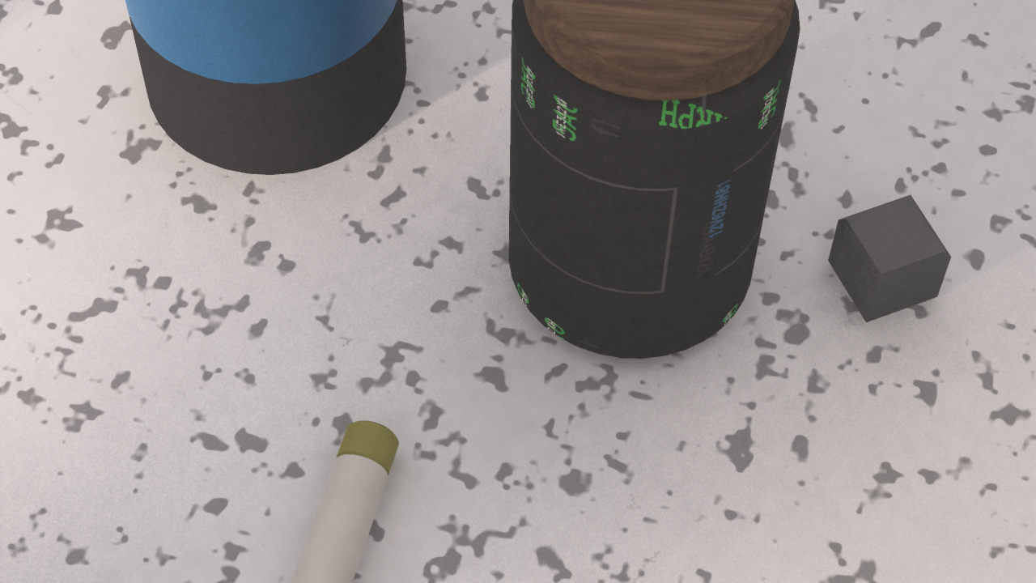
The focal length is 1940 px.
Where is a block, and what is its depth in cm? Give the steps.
Location: (889, 257)
Opposite edges: (838, 276), (938, 239)
Span in pixels = √((938 - 838)² + (276 - 239)²) = 107 px
True span ≈ 2.9 cm
Distance = focal length · true span / span in pixels = 1940 · 2.9 / 107 = 52.6 cm
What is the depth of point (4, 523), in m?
0.487
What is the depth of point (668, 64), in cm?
41.5
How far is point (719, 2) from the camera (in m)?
0.423
